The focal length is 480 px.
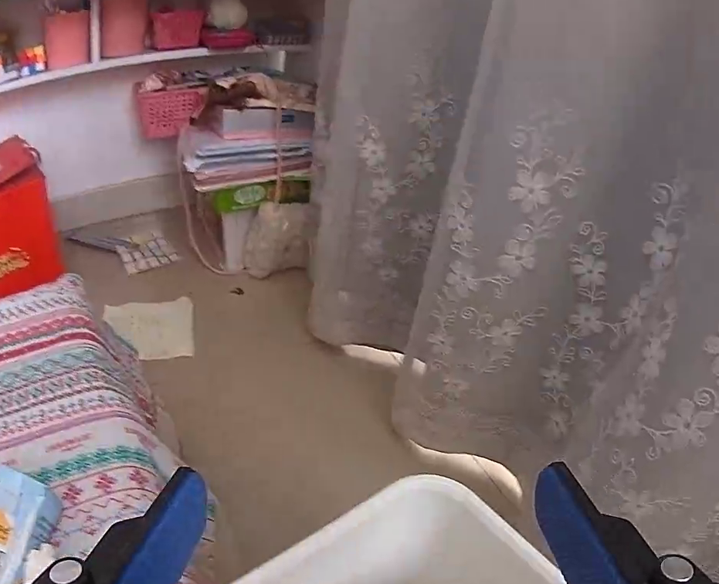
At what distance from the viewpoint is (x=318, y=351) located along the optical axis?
2.702 ft

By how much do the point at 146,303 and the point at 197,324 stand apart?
13.4 centimetres

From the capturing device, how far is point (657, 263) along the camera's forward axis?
0.371 m

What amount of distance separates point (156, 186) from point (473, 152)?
0.987m

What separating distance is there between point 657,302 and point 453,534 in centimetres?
26.1

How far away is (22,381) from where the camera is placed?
35.3cm

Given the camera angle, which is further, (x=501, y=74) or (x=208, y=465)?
(x=208, y=465)

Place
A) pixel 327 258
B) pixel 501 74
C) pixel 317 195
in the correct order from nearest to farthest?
pixel 501 74 < pixel 327 258 < pixel 317 195

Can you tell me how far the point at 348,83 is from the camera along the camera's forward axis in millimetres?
587

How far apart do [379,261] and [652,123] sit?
437mm

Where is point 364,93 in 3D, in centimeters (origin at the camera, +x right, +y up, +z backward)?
(0.6, 26.0, -58.2)

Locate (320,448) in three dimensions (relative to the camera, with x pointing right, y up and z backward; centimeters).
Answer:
(-5.8, -22.5, -66.1)

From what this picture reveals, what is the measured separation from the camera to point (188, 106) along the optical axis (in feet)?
3.073

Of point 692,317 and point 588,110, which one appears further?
point 588,110

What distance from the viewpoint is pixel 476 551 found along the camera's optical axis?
324 mm

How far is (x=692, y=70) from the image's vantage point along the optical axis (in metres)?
0.291

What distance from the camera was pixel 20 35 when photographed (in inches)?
28.78

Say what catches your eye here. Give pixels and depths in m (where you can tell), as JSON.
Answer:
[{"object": "white square bin", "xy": [503, 547], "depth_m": 0.297}, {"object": "paper sheet", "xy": [152, 327], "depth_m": 0.828}, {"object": "light-blue carton", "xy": [1, 528], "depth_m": 0.219}, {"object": "lace curtain", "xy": [650, 145]}]
